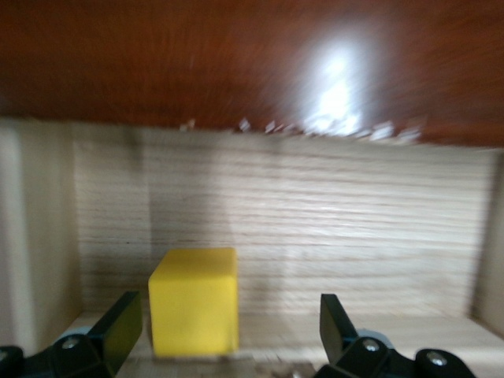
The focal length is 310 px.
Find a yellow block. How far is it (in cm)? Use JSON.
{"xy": [193, 283], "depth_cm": 17.0}
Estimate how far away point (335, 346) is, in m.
0.12
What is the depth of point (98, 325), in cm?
11.7
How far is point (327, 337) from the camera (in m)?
0.13
